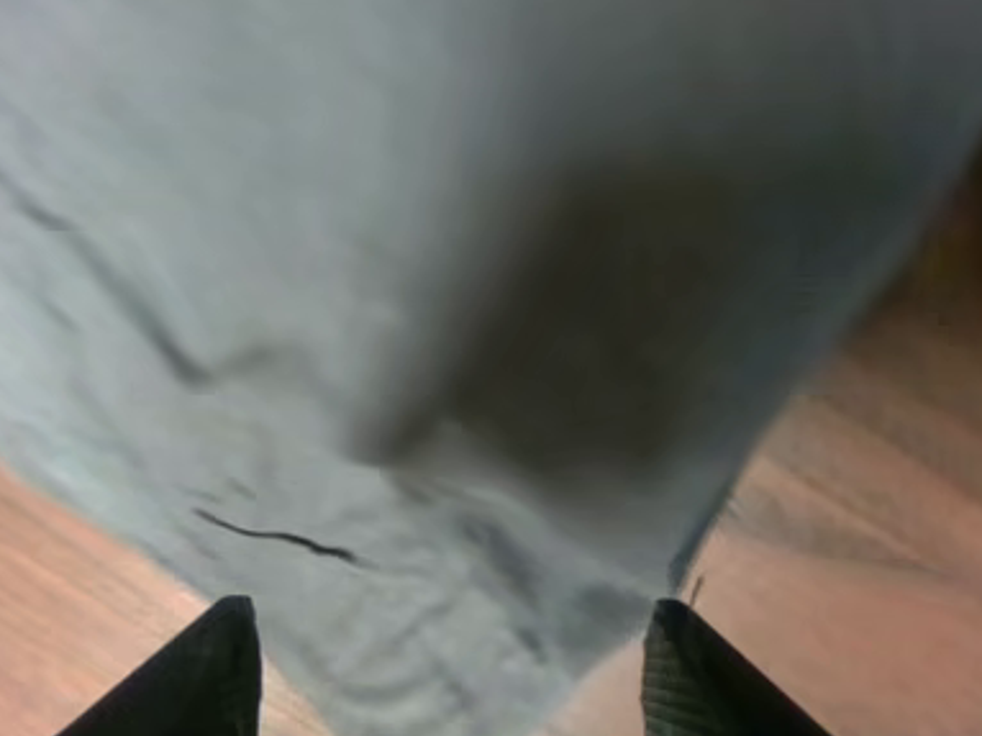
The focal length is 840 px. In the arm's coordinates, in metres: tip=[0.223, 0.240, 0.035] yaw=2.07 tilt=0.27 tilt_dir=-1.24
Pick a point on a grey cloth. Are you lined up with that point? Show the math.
Grey cloth: at (367, 214)
Going straight down, the gripper lands at: (530, 466)
Gap right in the image ≈ -0.027 m
Gap up in the image ≈ 0.040 m
Image right, in the arm's axes = (cos(yaw), sin(yaw)) = (cos(2.07), sin(2.07)) = (-0.479, 0.878)
Image up, in the arm's axes = (-sin(yaw), cos(yaw)) = (-0.878, -0.479)
Move = gap right × image right + gap up × image up = -0.027 × (-0.479, 0.878) + 0.040 × (-0.878, -0.479) = (-0.022, -0.043) m
Goal = tip + move = (0.223, 0.240) + (-0.022, -0.043) = (0.201, 0.197) m
Distance to move = √((-0.022)² + (-0.043)²) = 0.048 m
Lined up (within 0.02 m)? 0.048 ≥ 0.02, so no
